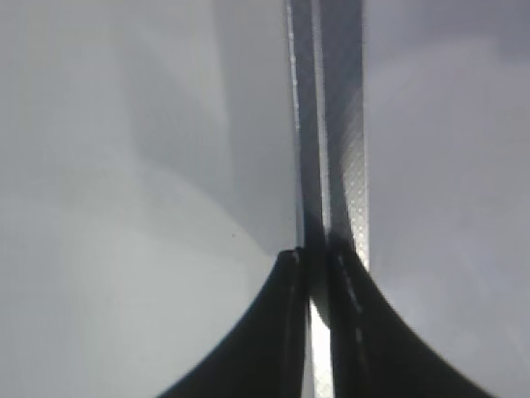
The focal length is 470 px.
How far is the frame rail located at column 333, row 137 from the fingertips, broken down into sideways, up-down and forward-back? Right: 0.2 cm, up: 4.3 cm, back: 0.0 cm.
